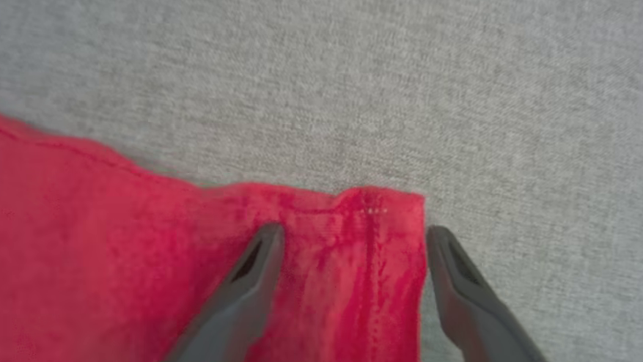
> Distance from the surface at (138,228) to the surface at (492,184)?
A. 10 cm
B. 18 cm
A. 10 cm
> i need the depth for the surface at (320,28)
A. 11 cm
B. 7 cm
A. 11 cm
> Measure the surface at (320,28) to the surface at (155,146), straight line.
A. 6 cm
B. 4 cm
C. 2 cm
A. 6 cm
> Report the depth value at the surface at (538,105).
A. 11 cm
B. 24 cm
A. 11 cm
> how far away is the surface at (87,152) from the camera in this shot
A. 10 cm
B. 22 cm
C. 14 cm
A. 10 cm
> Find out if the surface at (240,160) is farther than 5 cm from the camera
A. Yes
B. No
A. Yes
